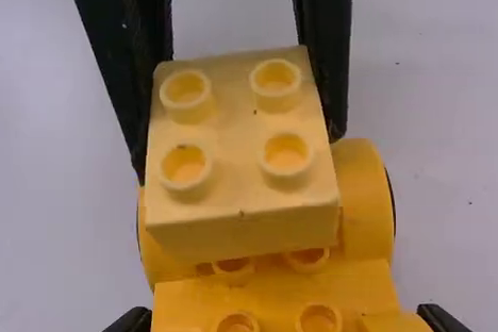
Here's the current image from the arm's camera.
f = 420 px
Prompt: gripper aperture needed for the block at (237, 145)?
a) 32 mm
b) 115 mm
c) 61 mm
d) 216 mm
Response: a)

